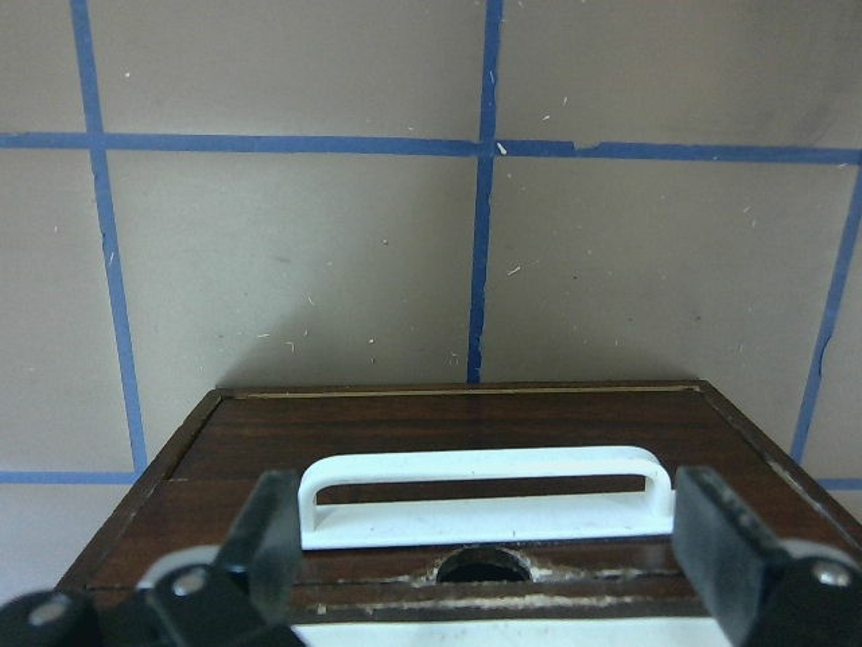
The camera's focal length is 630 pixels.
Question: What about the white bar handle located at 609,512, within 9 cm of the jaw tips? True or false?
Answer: false

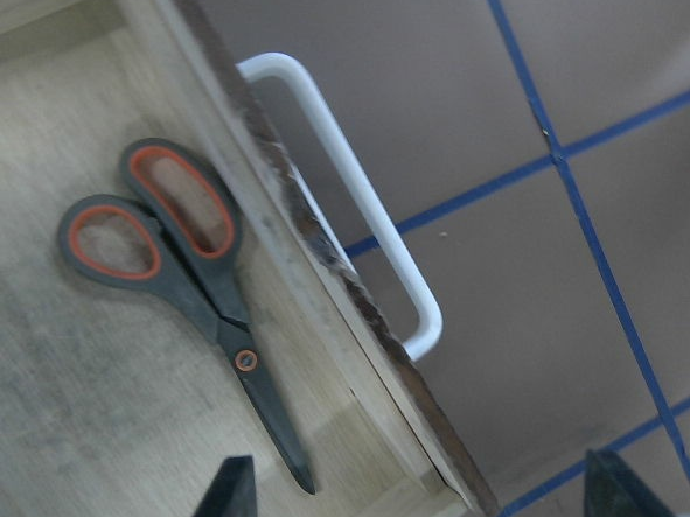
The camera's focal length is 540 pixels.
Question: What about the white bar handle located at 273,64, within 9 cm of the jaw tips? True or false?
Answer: false

